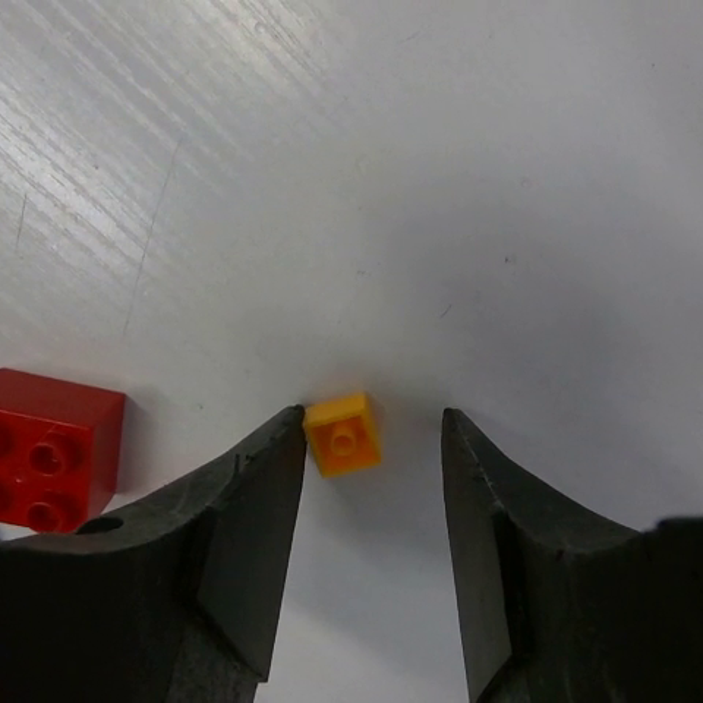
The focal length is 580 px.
Input: How wide is the tiny orange brick at [346, 435], so I know how far to open the claw?
Output: 0.7 in.
Input: What's the depth to the tiny orange brick at [346, 435]?
(a) 5.6 in
(b) 7.9 in
Output: (a) 5.6 in
Input: How far does the red brick at [37, 448] lie from the point of view of this shot?
(a) 10.8 in
(b) 5.1 in
Output: (b) 5.1 in
